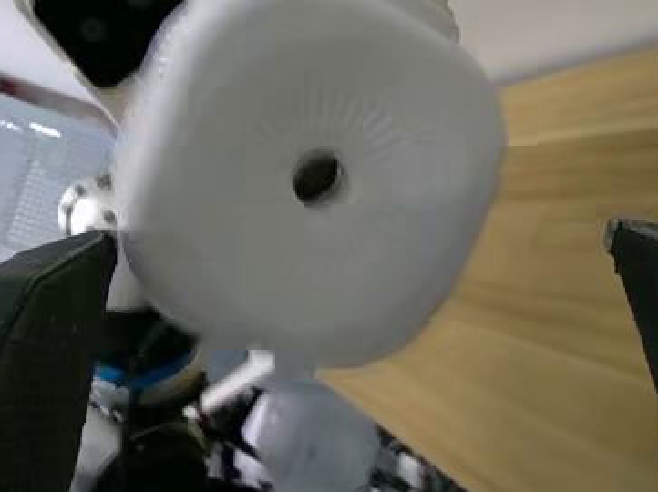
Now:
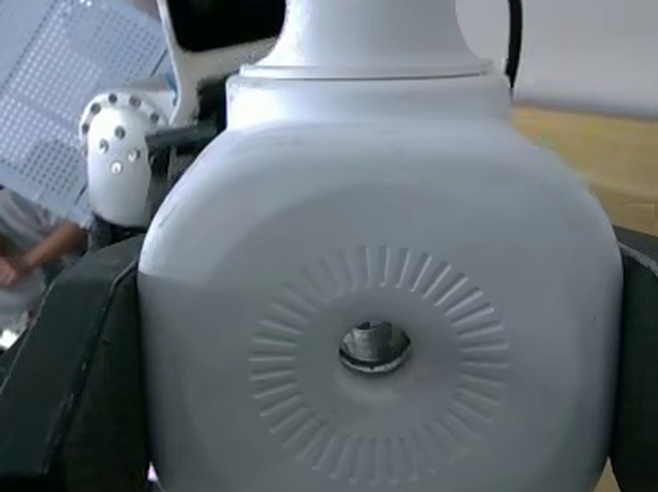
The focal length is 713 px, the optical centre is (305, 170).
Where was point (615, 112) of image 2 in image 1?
[528, 76]
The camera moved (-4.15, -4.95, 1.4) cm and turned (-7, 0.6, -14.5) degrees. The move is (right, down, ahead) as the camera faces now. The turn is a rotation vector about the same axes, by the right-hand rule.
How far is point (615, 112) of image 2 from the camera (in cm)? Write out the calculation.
Same point in image 1: (528, 76)
Lens distortion: small
With the camera's turn undone = (528, 76) rotated by (7, -0.6, 14.5) degrees = (552, 46)
Shift in y = 46 − 112 = -66 px
Pixels from centre = 46 − 170 = -124 px
Depth = (focal length × move down − pixels from centre × move ahead) / shift = (713 × (-4.95) − (-124) × 1.4) / (-66) = (-3529.35 − (-173.6)) / (-66) = -3355.75 / (-66) = 50.8 cm
